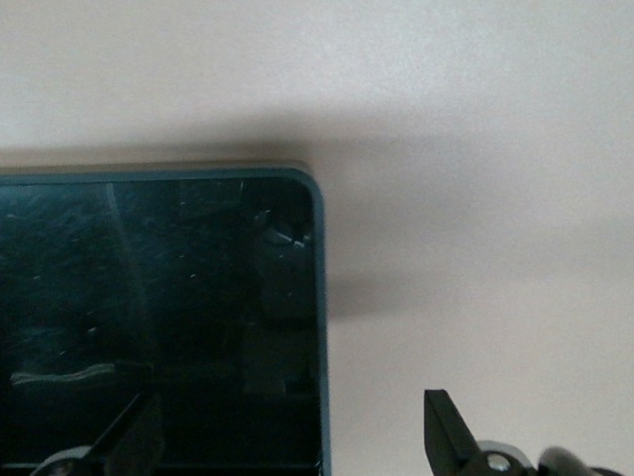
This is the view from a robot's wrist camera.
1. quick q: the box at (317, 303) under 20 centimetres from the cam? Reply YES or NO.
NO
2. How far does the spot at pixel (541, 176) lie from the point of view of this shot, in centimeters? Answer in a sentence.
The spot at pixel (541, 176) lies at roughly 25.6 centimetres from the camera.
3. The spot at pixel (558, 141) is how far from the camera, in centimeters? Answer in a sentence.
The estimated depth of the spot at pixel (558, 141) from the camera is 25.0 centimetres.
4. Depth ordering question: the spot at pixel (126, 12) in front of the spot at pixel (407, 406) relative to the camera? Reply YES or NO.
YES
